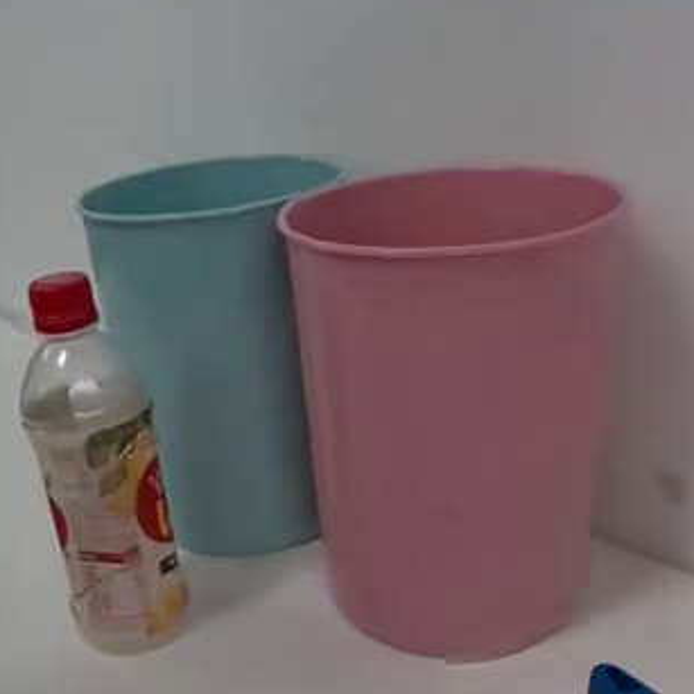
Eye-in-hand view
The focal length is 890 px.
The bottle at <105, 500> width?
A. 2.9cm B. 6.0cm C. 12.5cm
B
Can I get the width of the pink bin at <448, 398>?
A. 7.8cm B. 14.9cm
B
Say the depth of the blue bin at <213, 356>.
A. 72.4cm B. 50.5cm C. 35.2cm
B
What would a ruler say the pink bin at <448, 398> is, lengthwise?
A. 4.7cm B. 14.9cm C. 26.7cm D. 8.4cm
C
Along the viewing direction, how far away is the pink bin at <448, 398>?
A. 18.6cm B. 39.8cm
B
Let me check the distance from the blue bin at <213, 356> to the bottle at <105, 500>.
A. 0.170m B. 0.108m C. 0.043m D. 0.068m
B
